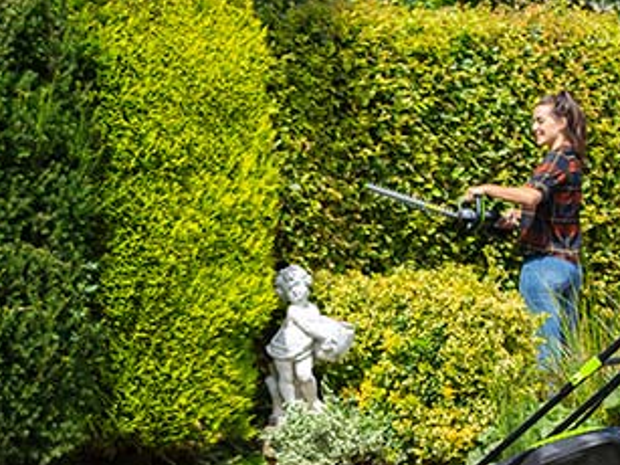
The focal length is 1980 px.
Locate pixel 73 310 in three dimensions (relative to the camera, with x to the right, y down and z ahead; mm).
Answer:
(-1249, 412, 10559)

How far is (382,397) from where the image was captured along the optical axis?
11.4 metres

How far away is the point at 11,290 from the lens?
10.3 metres

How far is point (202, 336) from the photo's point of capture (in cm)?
1103

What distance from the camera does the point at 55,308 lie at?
34.1ft

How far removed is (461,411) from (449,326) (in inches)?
19.2

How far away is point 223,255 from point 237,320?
373mm

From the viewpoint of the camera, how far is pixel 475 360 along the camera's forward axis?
36.7 ft

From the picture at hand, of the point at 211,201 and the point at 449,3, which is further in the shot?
the point at 449,3

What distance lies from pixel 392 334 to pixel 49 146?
227 centimetres

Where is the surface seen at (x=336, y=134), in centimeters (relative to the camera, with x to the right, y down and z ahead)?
(16, -60, 1221)

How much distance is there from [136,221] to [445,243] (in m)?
2.56

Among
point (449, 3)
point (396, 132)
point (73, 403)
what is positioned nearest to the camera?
point (73, 403)

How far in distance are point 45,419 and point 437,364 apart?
7.50ft

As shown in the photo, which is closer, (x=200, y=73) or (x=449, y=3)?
(x=200, y=73)

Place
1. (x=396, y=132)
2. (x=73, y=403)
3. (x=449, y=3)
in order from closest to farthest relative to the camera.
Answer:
1. (x=73, y=403)
2. (x=396, y=132)
3. (x=449, y=3)

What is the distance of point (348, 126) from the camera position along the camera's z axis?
12270 millimetres

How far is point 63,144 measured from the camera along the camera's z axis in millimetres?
10570

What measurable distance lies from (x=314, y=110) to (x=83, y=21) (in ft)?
5.93

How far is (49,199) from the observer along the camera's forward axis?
10440mm

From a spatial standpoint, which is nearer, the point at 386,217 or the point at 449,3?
the point at 386,217

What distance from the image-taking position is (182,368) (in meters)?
10.9

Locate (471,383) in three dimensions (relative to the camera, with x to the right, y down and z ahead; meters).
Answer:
(0.92, 0.86, 11.23)
